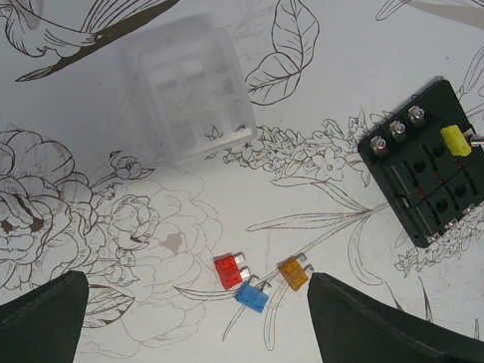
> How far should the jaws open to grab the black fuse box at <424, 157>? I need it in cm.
6.8
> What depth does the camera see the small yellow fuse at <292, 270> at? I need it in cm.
24.6
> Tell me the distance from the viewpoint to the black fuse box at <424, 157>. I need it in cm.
22.9
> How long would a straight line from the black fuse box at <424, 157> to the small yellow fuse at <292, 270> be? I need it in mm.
103
